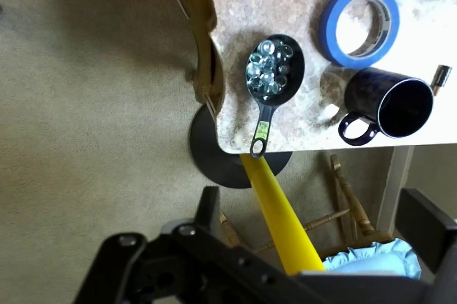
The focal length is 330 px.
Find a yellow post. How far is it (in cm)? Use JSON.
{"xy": [281, 212], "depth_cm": 67.8}
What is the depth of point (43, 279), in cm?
119.5
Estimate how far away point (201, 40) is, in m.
0.575
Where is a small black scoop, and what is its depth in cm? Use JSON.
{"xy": [265, 118], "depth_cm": 46.1}
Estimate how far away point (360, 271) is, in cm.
80.3
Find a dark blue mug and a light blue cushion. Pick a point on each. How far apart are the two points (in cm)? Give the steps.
Dark blue mug: at (366, 89), depth ≈ 45.5 cm
Light blue cushion: at (374, 259), depth ≈ 81.6 cm
Offset across the image ≈ 37.0 cm
Depth offset = 81.6 − 45.5 = 36.1 cm
Distance = √(offset across the image² + depth offset²) = √(37.0² + 36.1²) = 51.7 cm
